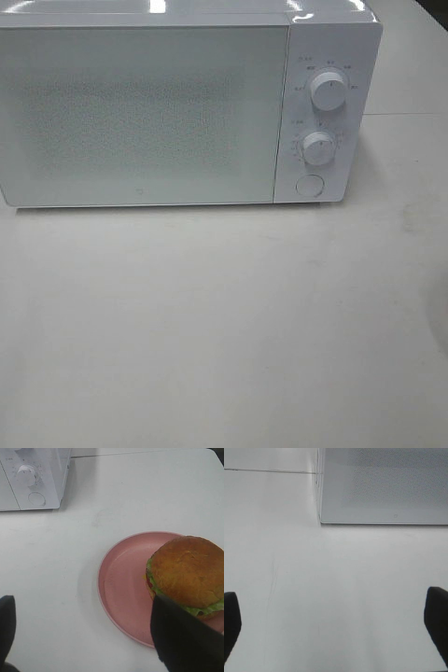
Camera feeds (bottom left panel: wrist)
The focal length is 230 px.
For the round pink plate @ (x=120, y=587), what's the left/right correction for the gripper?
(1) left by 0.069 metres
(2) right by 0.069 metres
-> (2)
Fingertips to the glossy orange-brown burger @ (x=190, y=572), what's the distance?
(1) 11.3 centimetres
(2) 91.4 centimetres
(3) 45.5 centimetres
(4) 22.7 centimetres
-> (4)
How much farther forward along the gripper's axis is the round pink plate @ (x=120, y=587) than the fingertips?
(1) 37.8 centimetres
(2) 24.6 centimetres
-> (2)
